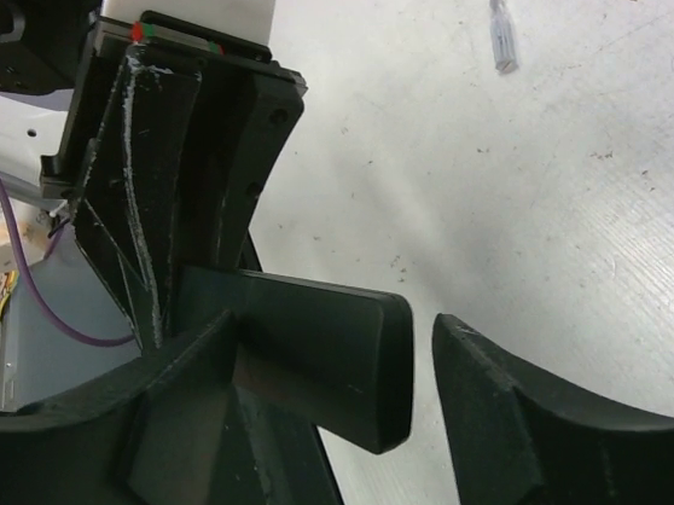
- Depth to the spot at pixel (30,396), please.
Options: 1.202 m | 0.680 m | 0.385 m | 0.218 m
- 0.680 m
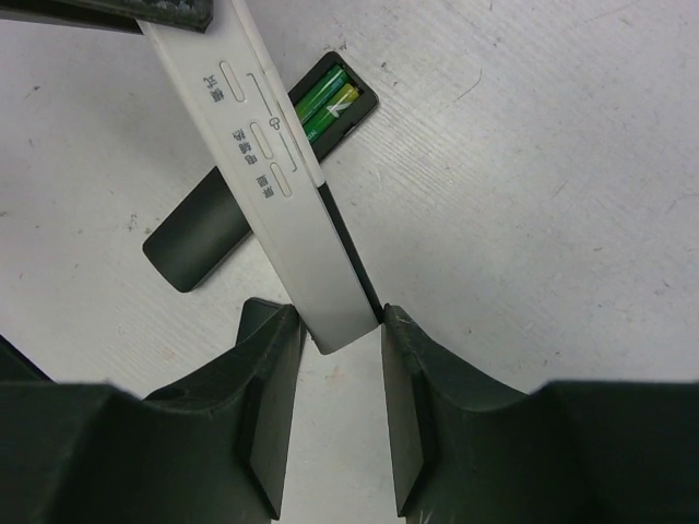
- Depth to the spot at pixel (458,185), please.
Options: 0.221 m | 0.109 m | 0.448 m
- 0.221 m
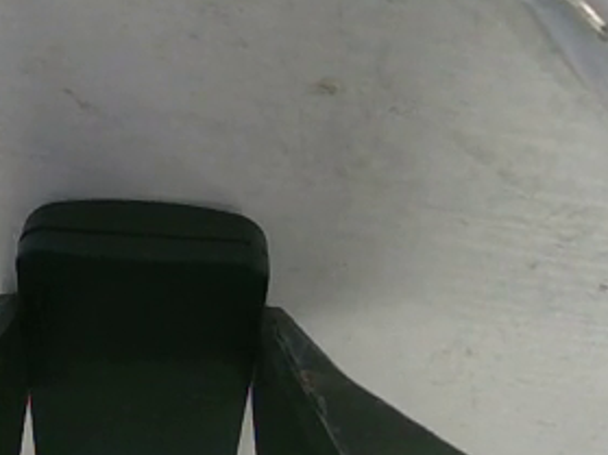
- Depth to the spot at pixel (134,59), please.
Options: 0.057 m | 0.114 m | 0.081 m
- 0.114 m
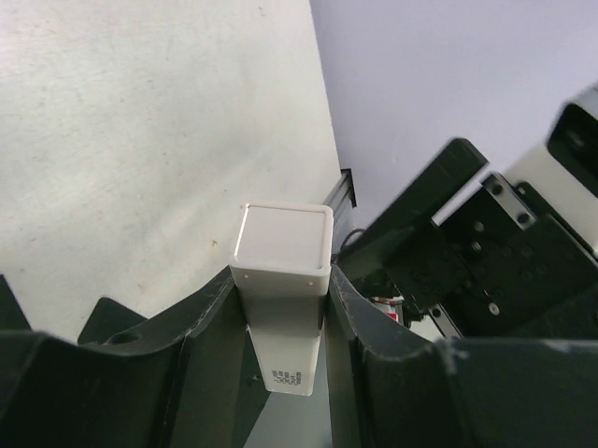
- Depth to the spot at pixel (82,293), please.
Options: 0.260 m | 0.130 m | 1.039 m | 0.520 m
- 0.260 m
